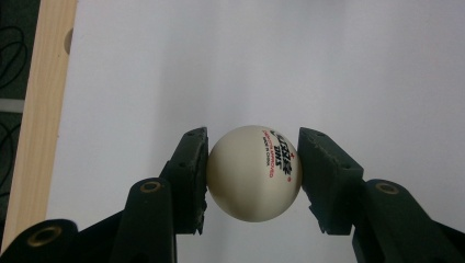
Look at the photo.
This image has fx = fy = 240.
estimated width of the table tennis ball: 33 millimeters
